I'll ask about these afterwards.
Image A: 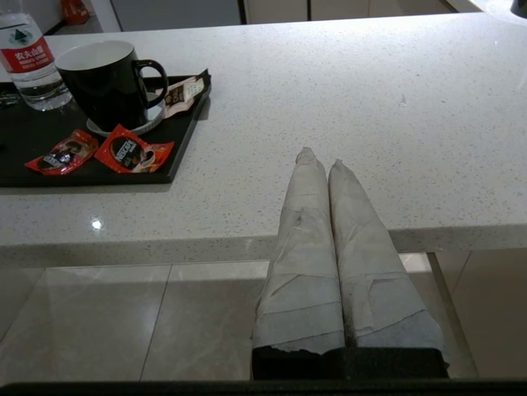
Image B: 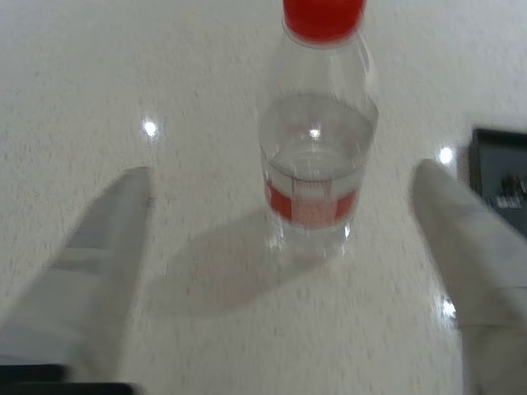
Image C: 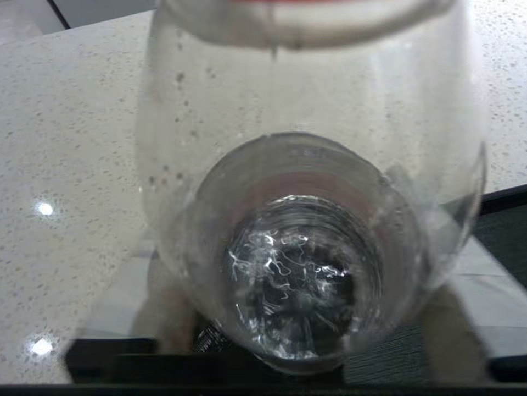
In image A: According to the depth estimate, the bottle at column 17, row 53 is 50.2 centimetres from the camera.
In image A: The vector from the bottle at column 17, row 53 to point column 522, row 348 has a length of 106.7 centimetres.
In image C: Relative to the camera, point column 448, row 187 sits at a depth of 25.0 centimetres.
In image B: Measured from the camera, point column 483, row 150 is 36.3 centimetres away.
